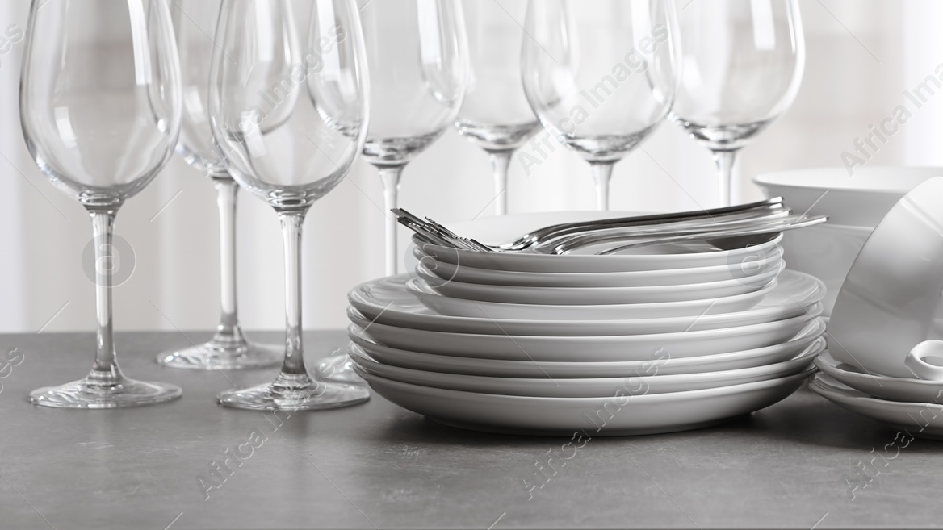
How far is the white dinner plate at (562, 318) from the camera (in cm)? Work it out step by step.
Edges: (354, 306), (822, 300)
Real span ≈ 23.7 cm
Apparent span = √((822 - 354)² + (306 - 300)²) = 468 px
Focal length ≈ 3590 px
Distance from the camera = focal length · real span / apparent span = 3590 · 23.7 / 468 = 181.8 cm
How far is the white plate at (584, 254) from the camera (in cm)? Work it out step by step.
Edges: (427, 254), (735, 254)
Real span ≈ 15.5 cm
Apparent span = 735 - 427 = 308 px
Distance from the camera = focal length · real span / apparent span = 3590 · 15.5 / 308 = 180.7 cm
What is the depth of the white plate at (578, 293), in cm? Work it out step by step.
Edges: (422, 279), (777, 277)
Real span ≈ 17.9 cm
Apparent span = √((777 - 422)² + (279 - 277)²) = 355 px
Distance from the camera = focal length · real span / apparent span = 3590 · 17.9 / 355 = 181.0 cm
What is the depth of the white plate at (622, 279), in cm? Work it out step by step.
Edges: (422, 274), (781, 265)
Real span ≈ 18.1 cm
Apparent span = √((781 - 422)² + (274 - 265)²) = 359 px
Distance from the camera = focal length · real span / apparent span = 3590 · 18.1 / 359 = 181.0 cm
